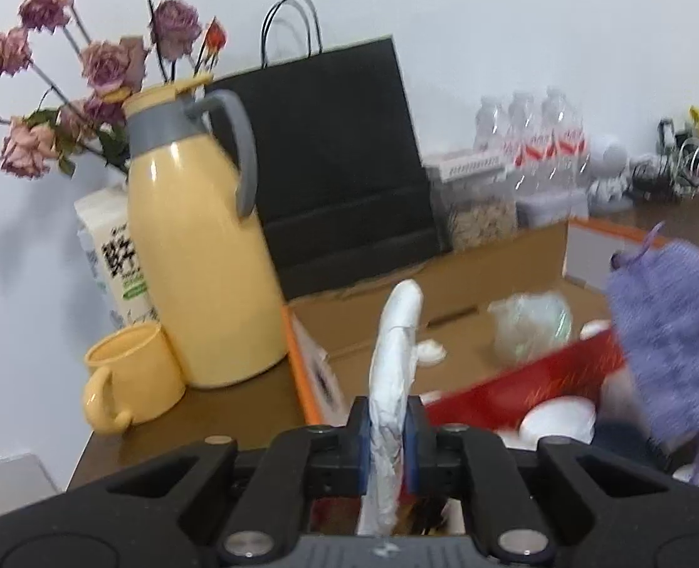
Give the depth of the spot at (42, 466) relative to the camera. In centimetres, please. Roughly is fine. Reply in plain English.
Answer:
The z-distance from the camera to the spot at (42, 466) is 73 centimetres.
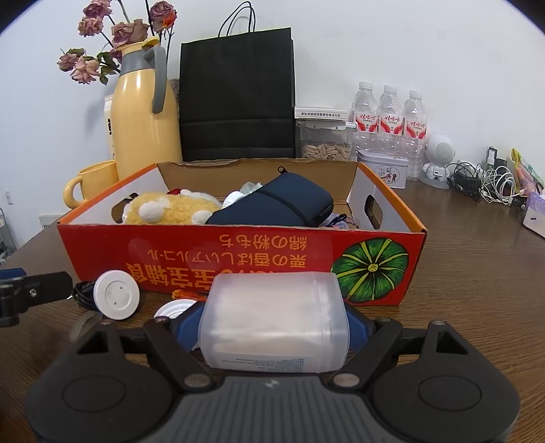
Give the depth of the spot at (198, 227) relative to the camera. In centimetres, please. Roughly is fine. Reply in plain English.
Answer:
The z-distance from the camera to the spot at (198, 227) is 16 centimetres.
